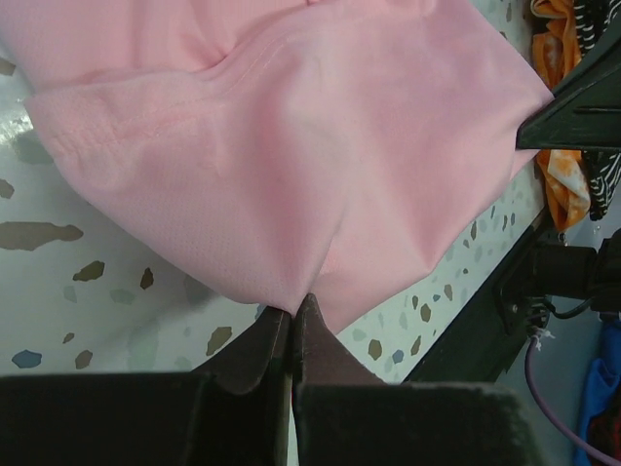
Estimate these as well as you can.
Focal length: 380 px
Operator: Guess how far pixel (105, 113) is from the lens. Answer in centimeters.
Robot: Close to 15.0 centimeters.
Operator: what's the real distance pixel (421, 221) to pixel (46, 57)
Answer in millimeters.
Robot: Roughly 177 millimeters.
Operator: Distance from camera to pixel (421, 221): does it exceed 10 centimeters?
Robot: yes
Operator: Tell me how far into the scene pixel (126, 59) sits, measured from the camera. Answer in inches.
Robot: The depth is 6.6 inches.
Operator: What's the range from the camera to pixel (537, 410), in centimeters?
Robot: 50.8 centimeters from the camera.
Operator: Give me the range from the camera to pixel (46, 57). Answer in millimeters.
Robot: It's 151 millimeters away.
